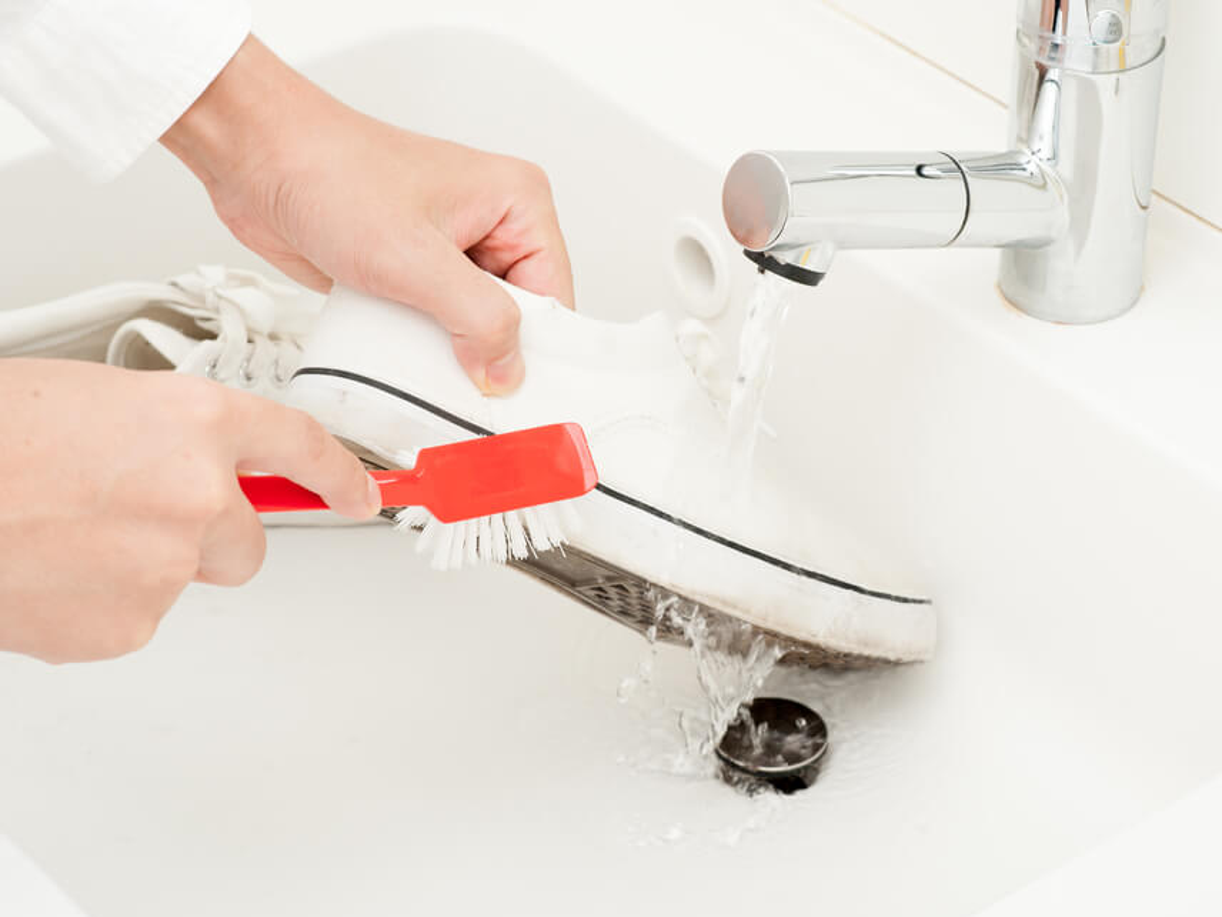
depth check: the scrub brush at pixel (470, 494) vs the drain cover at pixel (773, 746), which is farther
drain cover
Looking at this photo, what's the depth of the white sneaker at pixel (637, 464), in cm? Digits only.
90
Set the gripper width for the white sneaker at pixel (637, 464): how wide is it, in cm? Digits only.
10
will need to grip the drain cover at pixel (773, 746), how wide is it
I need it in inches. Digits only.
2
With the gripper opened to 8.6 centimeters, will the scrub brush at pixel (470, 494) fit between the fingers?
yes
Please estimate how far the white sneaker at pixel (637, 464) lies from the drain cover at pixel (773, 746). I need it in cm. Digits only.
14
